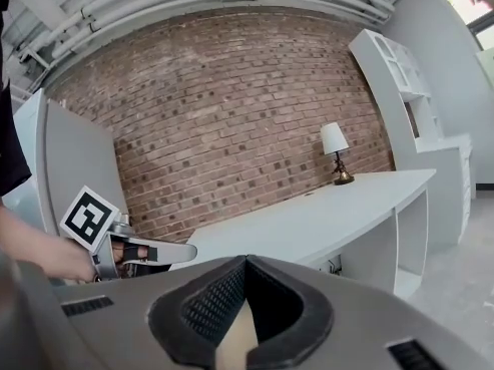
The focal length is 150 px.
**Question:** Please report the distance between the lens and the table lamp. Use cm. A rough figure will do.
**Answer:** 86

